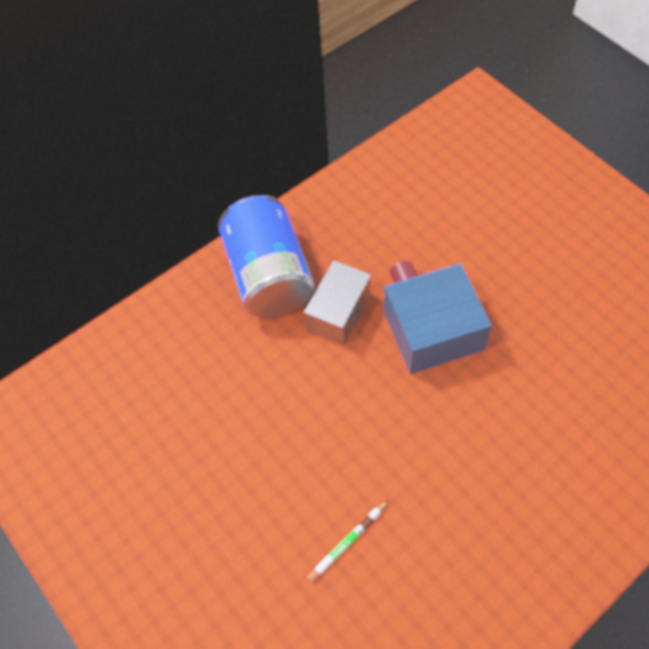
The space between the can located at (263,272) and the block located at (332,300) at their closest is 0.5 cm.
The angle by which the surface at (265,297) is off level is 90°.
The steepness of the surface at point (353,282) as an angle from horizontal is 0°.
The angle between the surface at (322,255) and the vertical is 90°.
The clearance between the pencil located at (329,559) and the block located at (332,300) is 16.8 cm.
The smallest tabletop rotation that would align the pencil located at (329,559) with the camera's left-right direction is 44°.
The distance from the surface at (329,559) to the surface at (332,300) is 24.9 cm.
